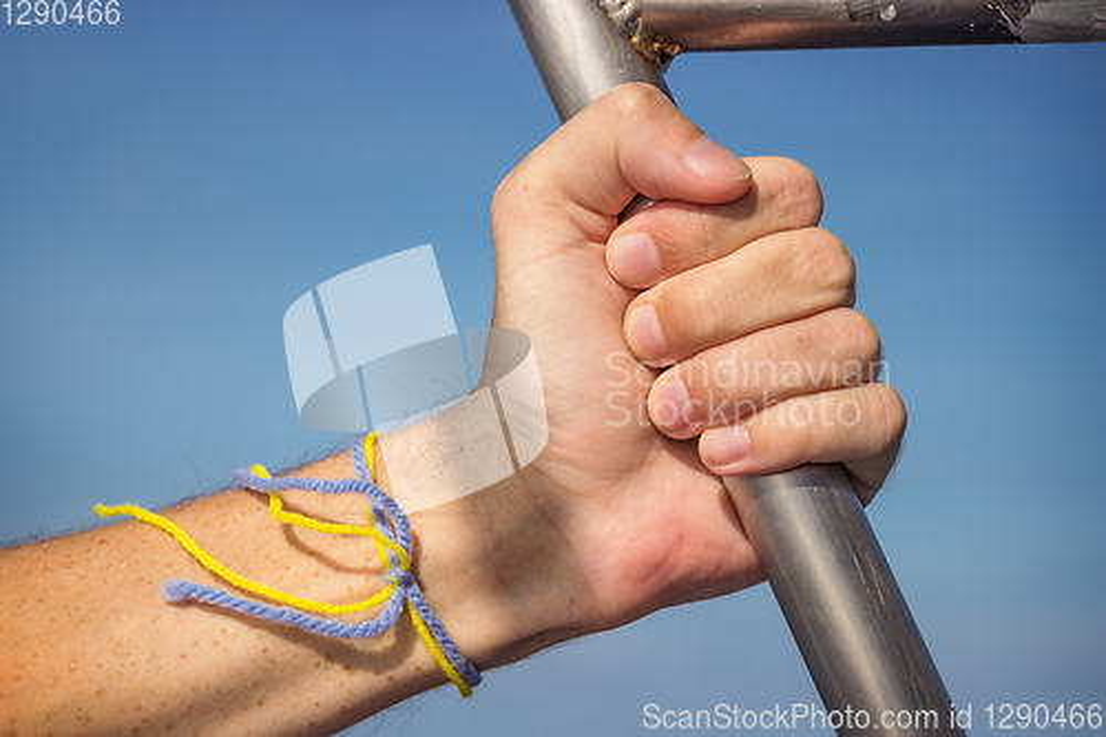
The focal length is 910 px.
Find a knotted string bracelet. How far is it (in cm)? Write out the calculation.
Location: (295, 605)
Edges: (96, 507), (476, 671)
Span in pixels = √((476 − 96)² + (671 − 507)²) = 414 px
Physical span ≈ 10.2 cm
Depth = focal length × physical span ÷ span in pixels = 910 × 10.2 ÷ 414 = 22.4 cm
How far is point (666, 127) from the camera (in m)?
0.188
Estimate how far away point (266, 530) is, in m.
0.237
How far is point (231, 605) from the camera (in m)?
0.219
